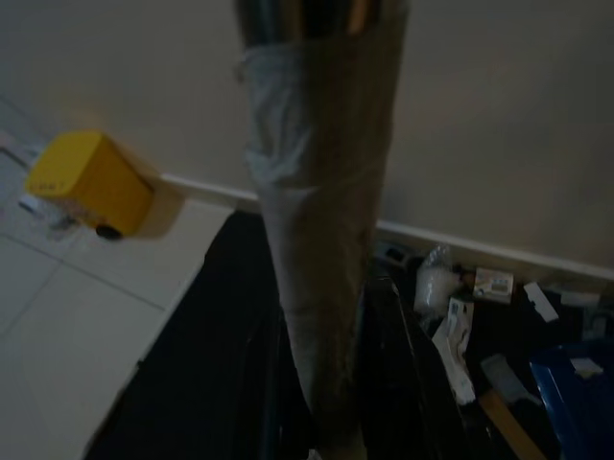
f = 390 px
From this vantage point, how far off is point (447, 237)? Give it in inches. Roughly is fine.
29 inches
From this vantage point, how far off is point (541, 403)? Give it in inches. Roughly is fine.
25 inches
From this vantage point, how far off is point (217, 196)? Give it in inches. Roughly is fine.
41 inches
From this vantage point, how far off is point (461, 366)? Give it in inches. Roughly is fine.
27 inches
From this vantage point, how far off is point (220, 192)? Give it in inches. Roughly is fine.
40 inches
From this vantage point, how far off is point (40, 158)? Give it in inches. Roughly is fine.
42 inches
